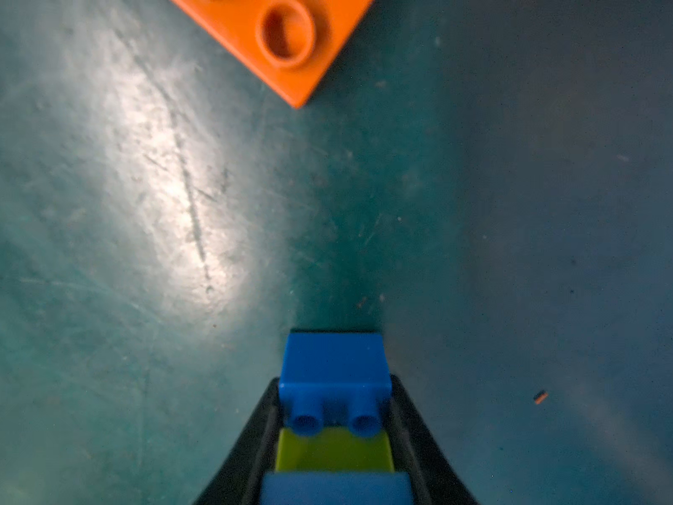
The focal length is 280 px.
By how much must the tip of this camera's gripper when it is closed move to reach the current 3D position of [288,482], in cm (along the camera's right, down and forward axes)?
(-0.7, -0.3, -3.5)

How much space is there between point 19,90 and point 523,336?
161mm

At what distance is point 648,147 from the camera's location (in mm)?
81

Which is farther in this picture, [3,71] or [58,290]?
[58,290]

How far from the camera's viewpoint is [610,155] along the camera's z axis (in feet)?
0.27

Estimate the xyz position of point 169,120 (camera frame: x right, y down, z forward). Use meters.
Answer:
(-0.042, -0.031, 0.068)

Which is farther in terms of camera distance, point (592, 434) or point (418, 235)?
point (592, 434)

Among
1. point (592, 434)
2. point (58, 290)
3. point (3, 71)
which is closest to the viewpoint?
point (3, 71)

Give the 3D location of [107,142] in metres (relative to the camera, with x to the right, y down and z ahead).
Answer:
(-0.058, -0.026, 0.069)

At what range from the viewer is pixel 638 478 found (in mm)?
148

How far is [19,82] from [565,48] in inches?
5.12

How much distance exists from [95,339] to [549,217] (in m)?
0.15

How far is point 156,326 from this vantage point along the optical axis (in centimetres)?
9.1

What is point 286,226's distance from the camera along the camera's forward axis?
8.1 centimetres

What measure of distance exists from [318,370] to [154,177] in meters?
0.07

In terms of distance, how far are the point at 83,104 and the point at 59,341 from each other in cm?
7.3

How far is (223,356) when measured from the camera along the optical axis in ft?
0.32

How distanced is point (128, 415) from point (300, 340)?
7.5 centimetres

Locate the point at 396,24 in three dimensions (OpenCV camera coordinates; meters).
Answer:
(0.014, -0.049, 0.064)

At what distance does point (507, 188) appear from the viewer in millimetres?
82

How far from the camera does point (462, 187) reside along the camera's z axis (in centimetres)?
8.1

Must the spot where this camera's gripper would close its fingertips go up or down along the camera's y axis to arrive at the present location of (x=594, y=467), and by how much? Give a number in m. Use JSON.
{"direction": "down", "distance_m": 0.047}

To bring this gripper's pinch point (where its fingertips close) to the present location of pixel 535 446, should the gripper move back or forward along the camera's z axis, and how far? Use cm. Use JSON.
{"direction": "forward", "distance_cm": 3.5}

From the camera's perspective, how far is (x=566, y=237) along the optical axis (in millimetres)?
90

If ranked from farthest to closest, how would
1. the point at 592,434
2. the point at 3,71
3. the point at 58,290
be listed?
the point at 592,434 → the point at 58,290 → the point at 3,71

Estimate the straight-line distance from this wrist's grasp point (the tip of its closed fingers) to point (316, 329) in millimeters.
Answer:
25

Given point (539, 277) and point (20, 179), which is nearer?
point (20, 179)
